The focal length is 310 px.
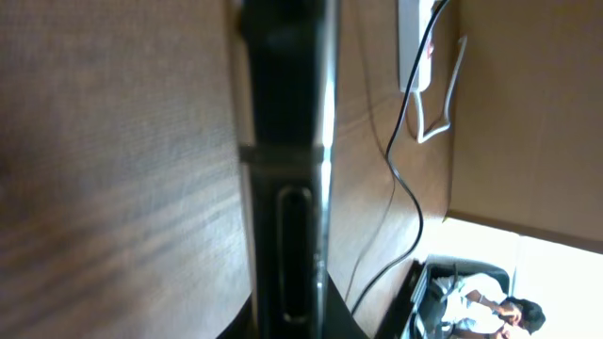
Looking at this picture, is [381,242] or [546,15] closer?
[381,242]

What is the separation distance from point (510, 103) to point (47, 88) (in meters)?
0.795

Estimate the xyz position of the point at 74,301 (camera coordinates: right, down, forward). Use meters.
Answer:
(-0.088, 0.051, 0.117)

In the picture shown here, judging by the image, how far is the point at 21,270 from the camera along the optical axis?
0.337ft

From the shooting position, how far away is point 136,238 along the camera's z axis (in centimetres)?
13.4

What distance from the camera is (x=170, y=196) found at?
0.145 metres

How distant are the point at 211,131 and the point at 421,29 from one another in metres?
0.304

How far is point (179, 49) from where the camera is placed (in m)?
0.142

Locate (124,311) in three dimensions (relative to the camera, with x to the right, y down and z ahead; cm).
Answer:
(-7.8, 6.2, 13.3)

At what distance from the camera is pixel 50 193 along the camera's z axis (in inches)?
4.22

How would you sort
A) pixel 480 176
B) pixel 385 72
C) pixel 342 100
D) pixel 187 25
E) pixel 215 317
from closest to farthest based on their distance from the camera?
pixel 187 25, pixel 215 317, pixel 342 100, pixel 385 72, pixel 480 176

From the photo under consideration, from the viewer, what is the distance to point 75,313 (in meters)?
0.117

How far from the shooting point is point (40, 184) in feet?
0.344

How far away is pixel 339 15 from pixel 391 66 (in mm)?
129

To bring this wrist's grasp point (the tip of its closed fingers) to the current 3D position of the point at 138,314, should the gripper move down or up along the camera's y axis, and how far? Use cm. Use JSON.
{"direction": "down", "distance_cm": 3.2}

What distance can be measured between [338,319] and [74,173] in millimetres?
109

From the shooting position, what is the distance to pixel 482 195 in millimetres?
771

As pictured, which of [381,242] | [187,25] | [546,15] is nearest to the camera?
[187,25]

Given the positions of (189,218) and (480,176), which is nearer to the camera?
(189,218)

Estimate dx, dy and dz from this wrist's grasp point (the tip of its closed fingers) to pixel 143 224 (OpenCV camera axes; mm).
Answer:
(-70, -9, 41)

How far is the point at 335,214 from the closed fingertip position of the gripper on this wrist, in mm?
190

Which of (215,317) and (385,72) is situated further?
(385,72)

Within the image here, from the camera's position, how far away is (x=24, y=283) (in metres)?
0.104

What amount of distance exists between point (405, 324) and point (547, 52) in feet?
1.952

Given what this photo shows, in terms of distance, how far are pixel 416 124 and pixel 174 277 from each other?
0.419 m

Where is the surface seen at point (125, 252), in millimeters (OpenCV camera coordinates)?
(-76, 36, 131)

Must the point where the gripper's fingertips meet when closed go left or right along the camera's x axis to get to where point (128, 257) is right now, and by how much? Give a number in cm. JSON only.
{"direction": "left", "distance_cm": 7.4}
